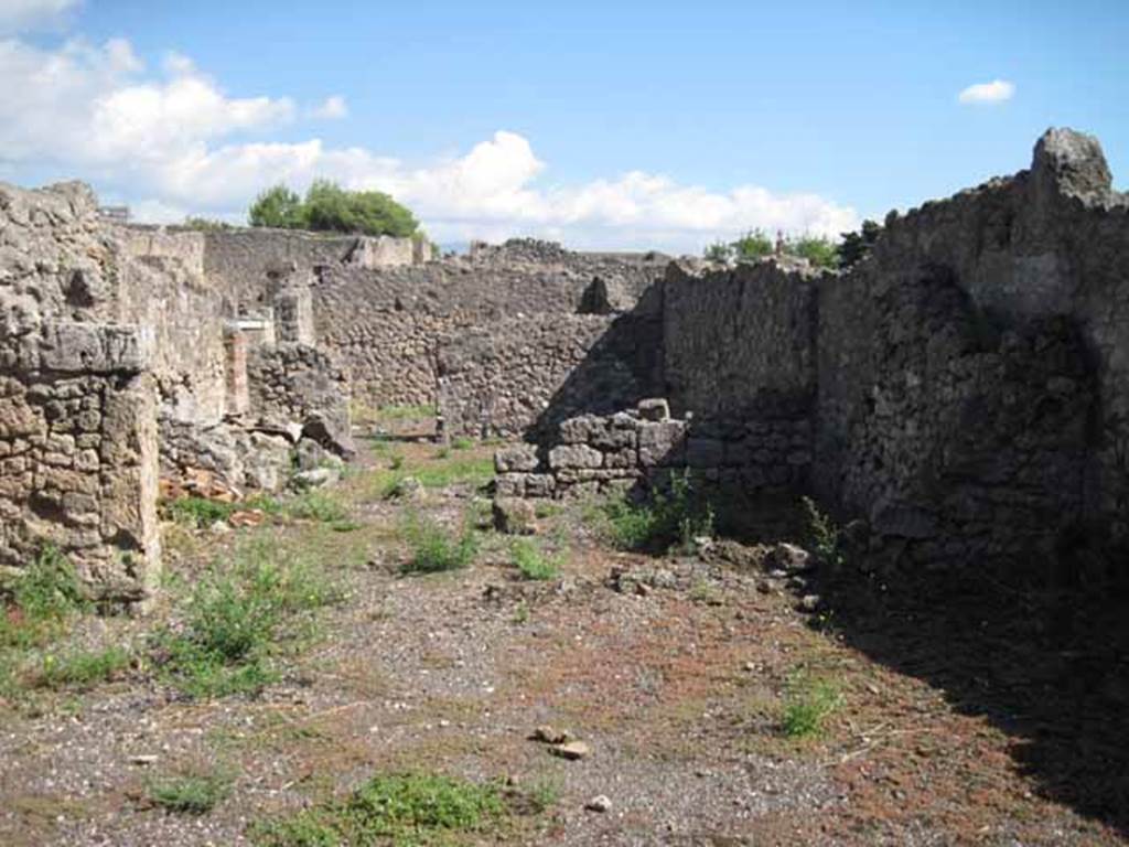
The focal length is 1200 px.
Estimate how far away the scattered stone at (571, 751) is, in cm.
591.2
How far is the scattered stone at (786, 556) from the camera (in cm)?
937.5
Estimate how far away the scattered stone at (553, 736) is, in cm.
607.4
